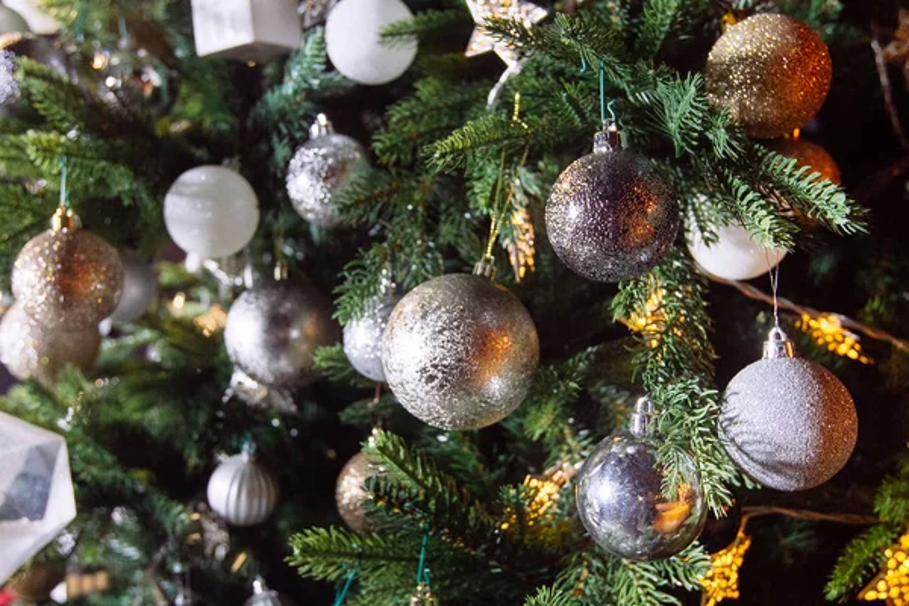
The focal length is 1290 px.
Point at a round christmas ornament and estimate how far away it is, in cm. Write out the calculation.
Position in the image: (788, 420)
Edges: (764, 344), (815, 485)
Size in the image = sqrt((815 - 764)^2 + (485 - 344)^2) = 150 px
Physical size: about 7.5 cm
Depth = focal length * physical size / size in the image = 1290 * 7.5 / 150 = 64.5 cm
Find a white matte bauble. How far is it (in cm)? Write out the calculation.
Position in the image: (732, 253)
Edges: (688, 244), (779, 262)
Size in the image = sqrt((779 - 688)^2 + (262 - 244)^2) = 93 px
Physical size: about 5.3 cm
Depth = focal length * physical size / size in the image = 1290 * 5.3 / 93 = 73.5 cm
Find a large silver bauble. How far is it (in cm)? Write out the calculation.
Position in the image: (459, 352)
Edges: (382, 352), (538, 352)
Size in the image = 538 - 382 = 156 px
Physical size: about 8.2 cm
Depth = focal length * physical size / size in the image = 1290 * 8.2 / 156 = 67.8 cm
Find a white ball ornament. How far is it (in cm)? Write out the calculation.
Position in the image: (211, 211)
Edges: (164, 203), (258, 220)
Size in the image = sqrt((258 - 164)^2 + (220 - 203)^2) = 96 px
Physical size: about 6.4 cm
Depth = focal length * physical size / size in the image = 1290 * 6.4 / 96 = 86.0 cm
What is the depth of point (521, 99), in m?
0.75
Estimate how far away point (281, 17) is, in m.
0.86
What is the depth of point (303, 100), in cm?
90.8
